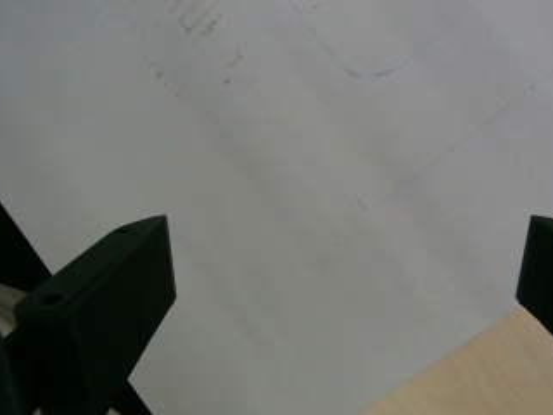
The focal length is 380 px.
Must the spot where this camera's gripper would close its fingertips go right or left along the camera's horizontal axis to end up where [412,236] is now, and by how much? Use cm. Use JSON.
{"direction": "right", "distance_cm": 8.8}

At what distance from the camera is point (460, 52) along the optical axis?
0.900 feet

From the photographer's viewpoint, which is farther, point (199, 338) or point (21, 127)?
point (21, 127)

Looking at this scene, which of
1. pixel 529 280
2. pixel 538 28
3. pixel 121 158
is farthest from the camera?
pixel 121 158

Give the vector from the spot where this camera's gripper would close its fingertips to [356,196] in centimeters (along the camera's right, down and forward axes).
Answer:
(4.5, -1.5, 18.2)

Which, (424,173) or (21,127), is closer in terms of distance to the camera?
(424,173)

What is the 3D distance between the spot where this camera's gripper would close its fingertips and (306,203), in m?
0.191

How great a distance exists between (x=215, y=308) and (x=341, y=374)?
0.383 ft

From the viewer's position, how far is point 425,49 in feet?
0.917

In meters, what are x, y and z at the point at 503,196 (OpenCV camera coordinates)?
(0.173, -0.009, 0.271)

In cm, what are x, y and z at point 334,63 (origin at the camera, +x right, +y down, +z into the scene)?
(4.6, -11.4, 29.4)

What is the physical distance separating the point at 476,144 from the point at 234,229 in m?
0.202

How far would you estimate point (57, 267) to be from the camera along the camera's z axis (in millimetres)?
347

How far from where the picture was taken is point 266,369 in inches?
12.30

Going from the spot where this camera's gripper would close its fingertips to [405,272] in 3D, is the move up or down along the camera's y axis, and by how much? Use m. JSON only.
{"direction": "down", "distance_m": 0.045}

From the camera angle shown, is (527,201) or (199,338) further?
(199,338)

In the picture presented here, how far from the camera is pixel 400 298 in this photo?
0.949 feet

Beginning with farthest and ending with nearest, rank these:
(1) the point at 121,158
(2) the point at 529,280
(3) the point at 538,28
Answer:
1. (1) the point at 121,158
2. (3) the point at 538,28
3. (2) the point at 529,280

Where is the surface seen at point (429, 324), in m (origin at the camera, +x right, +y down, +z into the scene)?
(0.120, 0.092, 0.285)

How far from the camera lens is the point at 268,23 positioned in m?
0.303

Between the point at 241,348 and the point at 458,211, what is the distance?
208 millimetres

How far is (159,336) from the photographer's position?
1.082 feet

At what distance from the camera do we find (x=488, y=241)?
27.5 cm

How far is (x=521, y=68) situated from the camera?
0.873 feet

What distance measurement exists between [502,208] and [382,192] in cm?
9.1

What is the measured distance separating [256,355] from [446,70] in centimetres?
27.4

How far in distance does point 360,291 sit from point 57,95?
30.8 cm
